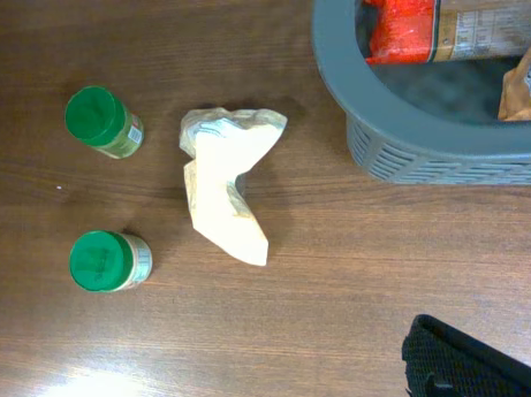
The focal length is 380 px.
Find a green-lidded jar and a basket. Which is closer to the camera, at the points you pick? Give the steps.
Green-lidded jar: at (101, 122), depth ≈ 42.5 cm
Basket: at (429, 137), depth ≈ 17.3 cm
Comparison: 17.3 < 42.5
Answer: basket
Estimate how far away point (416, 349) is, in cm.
8.9
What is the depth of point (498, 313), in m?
0.38
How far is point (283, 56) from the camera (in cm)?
47.2
